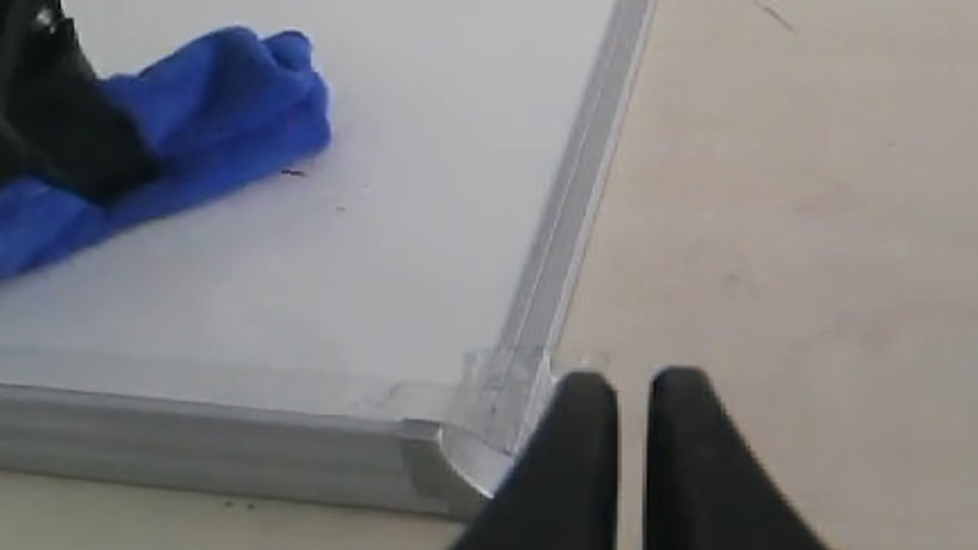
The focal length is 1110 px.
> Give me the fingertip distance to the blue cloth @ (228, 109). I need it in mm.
Close to 328 millimeters.
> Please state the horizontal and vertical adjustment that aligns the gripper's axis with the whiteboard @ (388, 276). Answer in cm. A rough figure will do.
The in-plane displacement from the gripper axis to the whiteboard @ (388, 276) amounts to 8 centimeters to the left and 10 centimeters down.
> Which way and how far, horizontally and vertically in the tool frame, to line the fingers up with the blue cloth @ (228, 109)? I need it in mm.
Move 147 millimeters to the left and 56 millimeters down.
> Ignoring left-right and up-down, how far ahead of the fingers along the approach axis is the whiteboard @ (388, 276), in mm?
Approximately 238 millimeters.
